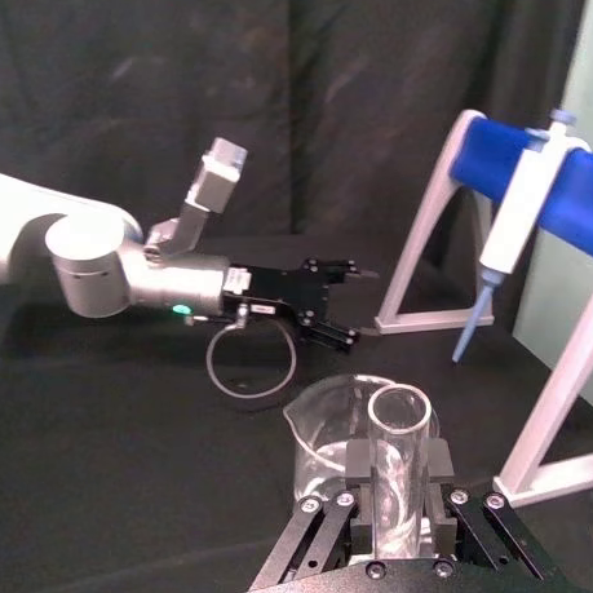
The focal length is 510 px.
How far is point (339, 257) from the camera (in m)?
0.869
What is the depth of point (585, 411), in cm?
55.3
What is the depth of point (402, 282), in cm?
63.2
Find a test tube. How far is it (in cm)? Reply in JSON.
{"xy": [398, 406], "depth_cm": 14.4}
